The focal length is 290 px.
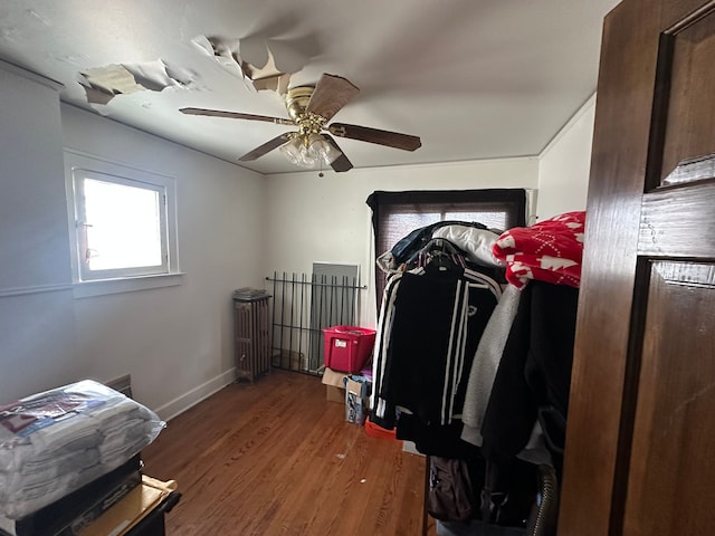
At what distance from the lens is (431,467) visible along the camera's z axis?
1.25 m

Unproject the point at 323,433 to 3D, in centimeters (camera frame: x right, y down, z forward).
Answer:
(-27, 134, 236)

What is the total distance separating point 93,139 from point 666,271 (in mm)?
2759

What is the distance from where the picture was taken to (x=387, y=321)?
1226 mm

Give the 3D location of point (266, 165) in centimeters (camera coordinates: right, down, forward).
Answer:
(-98, -110, 317)

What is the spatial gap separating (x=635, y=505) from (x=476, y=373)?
54 centimetres

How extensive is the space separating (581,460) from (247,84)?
1.73 m

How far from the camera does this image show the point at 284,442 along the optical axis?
7.32 ft

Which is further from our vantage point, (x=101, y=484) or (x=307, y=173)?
(x=307, y=173)

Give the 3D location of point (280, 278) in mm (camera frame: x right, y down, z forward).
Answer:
(-941, 131, 3609)

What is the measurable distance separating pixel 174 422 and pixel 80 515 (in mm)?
1651

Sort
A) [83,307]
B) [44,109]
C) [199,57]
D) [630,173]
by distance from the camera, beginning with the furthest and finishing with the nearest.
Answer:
[83,307] > [44,109] > [199,57] > [630,173]

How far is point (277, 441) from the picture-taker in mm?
2242

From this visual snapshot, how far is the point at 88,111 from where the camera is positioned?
73.8 inches

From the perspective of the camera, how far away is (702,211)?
1.28 ft

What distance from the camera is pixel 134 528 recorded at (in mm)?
1014

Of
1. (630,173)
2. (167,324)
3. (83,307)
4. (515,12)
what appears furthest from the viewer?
(167,324)

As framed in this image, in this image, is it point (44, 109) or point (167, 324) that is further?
point (167, 324)

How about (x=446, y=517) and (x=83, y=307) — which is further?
(x=83, y=307)

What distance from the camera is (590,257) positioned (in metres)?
0.58

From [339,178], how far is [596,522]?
3.15m

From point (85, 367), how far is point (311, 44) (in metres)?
2.29

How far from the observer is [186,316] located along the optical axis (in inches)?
103
